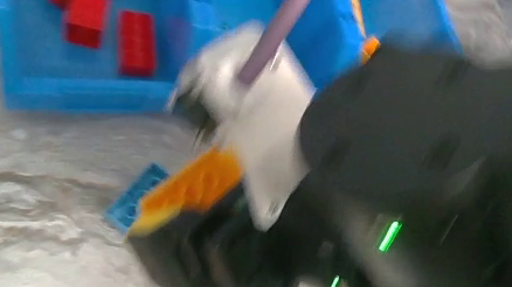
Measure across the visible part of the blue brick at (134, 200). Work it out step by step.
Actual span ≈ 6.6 cm
Edges: (112, 225), (163, 170)
Span in pixels = √((163 - 112)² + (225 - 170)²) = 75 px
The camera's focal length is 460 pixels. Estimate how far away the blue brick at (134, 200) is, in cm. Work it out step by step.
Distance = focal length · actual span / span in pixels = 460 · 6.6 / 75 = 40.5 cm
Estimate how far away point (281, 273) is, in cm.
22.2
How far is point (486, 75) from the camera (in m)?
0.112
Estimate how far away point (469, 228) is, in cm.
11.5
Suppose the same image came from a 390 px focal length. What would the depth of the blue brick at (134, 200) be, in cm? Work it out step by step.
Distance = focal length · actual span / span in pixels = 390 · 6.6 / 75 = 34.3 cm
